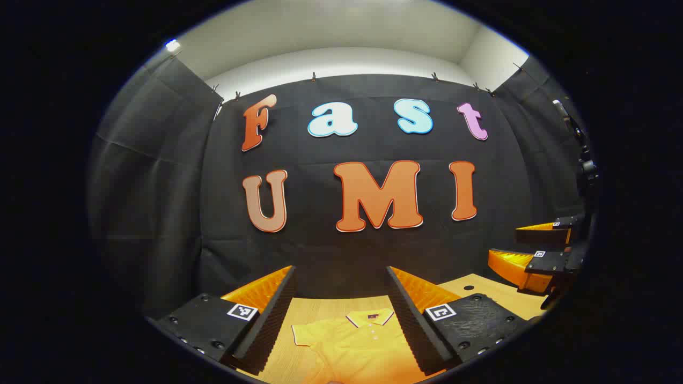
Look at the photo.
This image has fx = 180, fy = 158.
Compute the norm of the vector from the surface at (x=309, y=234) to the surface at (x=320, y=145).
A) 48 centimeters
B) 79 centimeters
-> A)
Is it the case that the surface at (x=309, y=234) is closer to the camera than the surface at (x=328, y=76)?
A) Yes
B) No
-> A)
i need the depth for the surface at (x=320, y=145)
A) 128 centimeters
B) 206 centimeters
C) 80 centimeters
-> C)
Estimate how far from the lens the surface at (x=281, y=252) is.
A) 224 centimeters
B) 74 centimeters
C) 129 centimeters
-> B)
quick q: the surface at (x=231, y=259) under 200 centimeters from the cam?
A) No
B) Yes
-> B)
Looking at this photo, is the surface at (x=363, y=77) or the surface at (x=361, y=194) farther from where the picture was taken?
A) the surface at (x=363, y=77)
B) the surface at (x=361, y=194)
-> A)
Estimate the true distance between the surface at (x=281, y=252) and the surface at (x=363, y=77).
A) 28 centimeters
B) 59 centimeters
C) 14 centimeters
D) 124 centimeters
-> D)
